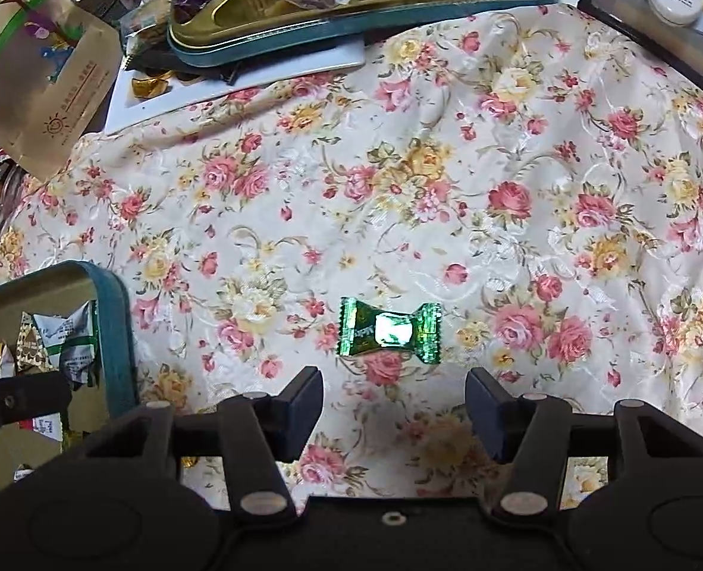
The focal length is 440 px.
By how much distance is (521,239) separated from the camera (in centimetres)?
24.8

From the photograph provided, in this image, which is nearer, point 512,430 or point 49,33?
point 512,430

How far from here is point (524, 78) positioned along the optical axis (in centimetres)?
26.4

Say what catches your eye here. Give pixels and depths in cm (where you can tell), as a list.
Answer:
- brown paper bag (30, 56)
- green-wrapped candy (389, 333): 24.4 cm

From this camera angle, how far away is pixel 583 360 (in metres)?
0.23

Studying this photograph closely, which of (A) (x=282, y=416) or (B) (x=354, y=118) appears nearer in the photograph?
(A) (x=282, y=416)

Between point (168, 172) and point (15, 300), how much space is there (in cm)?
19.9

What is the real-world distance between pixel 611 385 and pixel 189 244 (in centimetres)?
29.0

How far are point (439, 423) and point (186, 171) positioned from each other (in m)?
0.25

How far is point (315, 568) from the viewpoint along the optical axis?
4.7 cm

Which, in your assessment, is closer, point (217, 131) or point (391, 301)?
point (391, 301)

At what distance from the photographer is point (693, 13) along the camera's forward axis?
18.8cm

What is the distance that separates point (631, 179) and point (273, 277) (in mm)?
243

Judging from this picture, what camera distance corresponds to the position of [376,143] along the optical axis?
0.930 ft

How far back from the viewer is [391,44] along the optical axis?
0.28 m

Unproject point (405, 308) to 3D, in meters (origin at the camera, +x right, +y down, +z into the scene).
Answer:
(0.031, 0.013, 0.257)

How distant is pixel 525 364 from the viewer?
0.778 feet

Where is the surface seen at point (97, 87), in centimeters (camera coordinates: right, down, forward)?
(-23.8, -17.6, 32.9)
